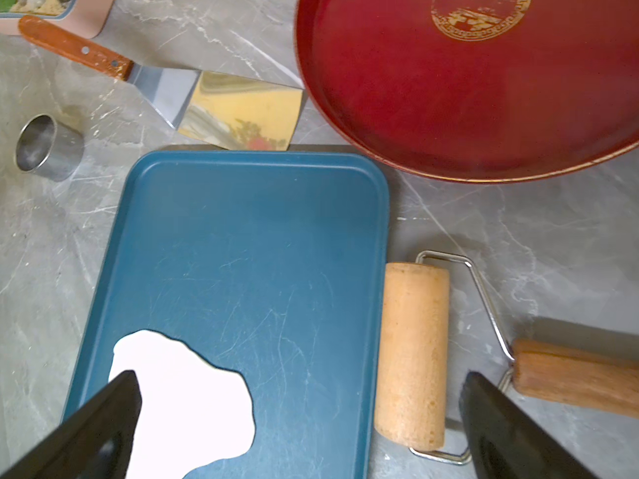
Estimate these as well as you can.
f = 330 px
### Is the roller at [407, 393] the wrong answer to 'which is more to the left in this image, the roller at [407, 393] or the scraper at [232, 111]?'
Yes

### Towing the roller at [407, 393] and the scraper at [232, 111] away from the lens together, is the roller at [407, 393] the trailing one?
Yes

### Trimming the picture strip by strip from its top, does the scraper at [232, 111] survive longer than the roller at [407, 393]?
No

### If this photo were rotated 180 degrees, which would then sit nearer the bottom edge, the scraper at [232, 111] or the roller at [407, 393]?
The scraper

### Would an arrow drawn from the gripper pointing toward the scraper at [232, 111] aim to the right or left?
Left

